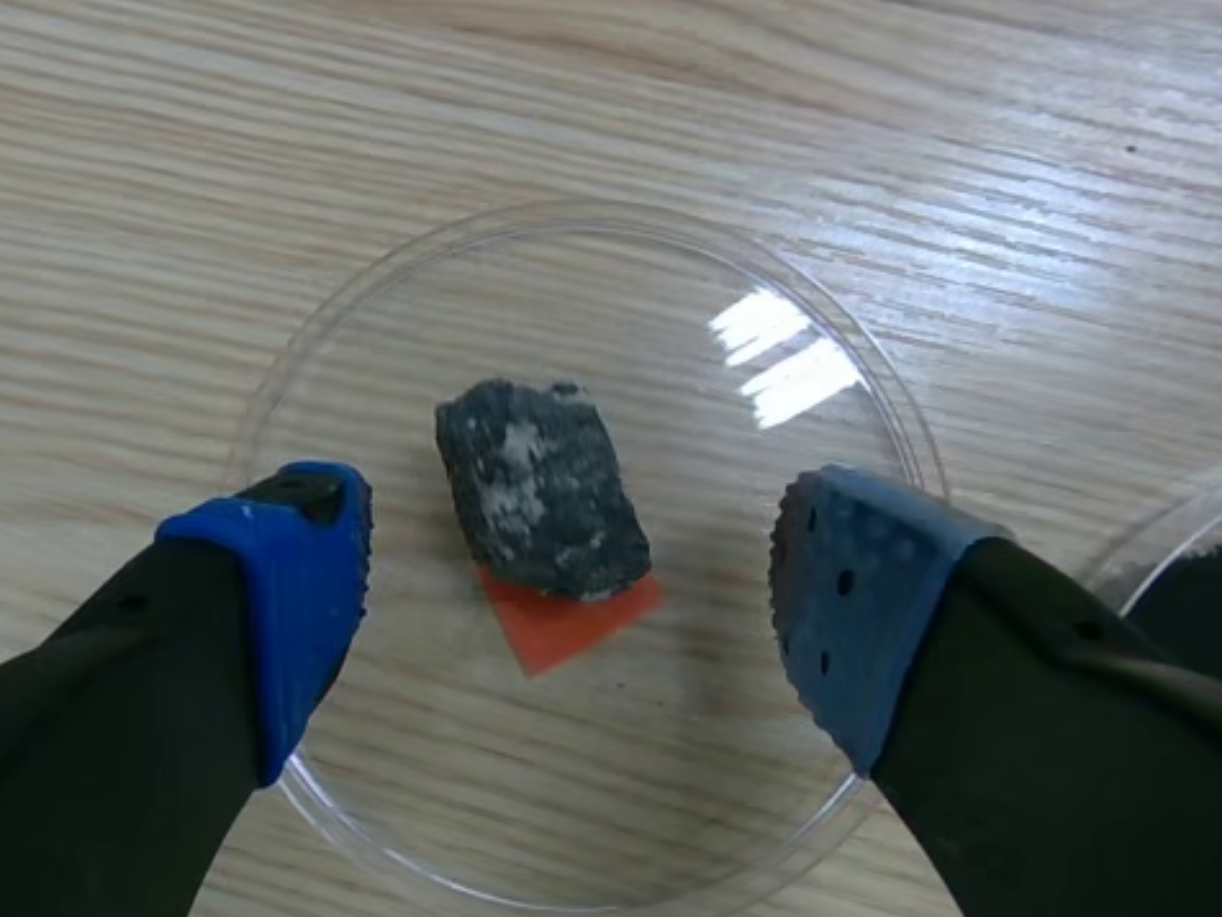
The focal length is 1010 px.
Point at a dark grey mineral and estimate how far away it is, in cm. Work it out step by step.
Pixel: (535, 486)
Edges: (498, 378), (578, 602)
Span in the image = sqrt((578 - 498)^2 + (602 - 378)^2) = 238 px
True span ≈ 2.9 cm
Distance = focal length * true span / span in the image = 1010 * 2.9 / 238 = 12.3 cm
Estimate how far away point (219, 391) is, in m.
0.137
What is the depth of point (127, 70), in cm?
13.9
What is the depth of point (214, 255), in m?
0.138
